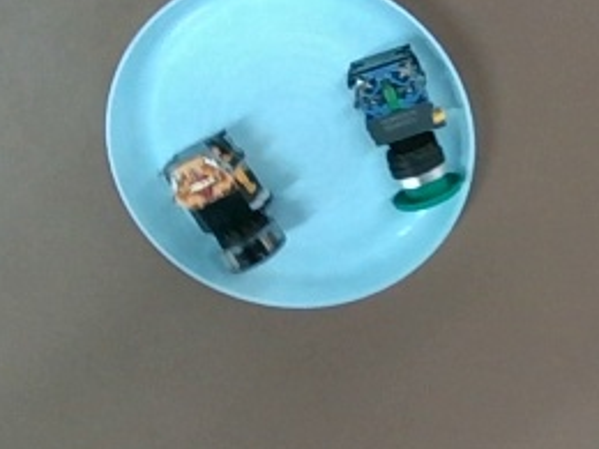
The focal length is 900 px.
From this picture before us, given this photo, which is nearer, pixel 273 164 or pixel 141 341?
pixel 273 164

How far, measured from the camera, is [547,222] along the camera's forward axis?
0.481 meters

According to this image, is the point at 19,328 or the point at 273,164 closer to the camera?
the point at 273,164

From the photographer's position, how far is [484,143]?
46.6 cm

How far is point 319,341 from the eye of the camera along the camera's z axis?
531 millimetres

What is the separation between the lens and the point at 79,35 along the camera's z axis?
467mm

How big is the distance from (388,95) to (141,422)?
0.864 ft

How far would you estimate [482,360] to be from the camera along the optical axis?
20.63 inches

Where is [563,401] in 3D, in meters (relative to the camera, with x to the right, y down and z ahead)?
(0.161, 0.109, 0.532)

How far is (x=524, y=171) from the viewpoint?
1.542 ft

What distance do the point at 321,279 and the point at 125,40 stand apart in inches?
6.36

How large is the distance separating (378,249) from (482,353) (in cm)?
9.4

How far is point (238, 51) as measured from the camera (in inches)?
18.05

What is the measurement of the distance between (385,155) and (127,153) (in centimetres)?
13.2

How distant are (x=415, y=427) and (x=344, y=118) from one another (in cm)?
20.3

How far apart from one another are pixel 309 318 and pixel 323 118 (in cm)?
12.3

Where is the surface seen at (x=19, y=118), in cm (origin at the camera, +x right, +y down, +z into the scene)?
(-14.0, -5.5, 49.0)

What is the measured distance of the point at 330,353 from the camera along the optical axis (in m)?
0.533

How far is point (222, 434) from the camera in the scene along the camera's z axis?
0.566 m

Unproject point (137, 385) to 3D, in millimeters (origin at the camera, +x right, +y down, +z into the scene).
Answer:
(-92, 94, 556)
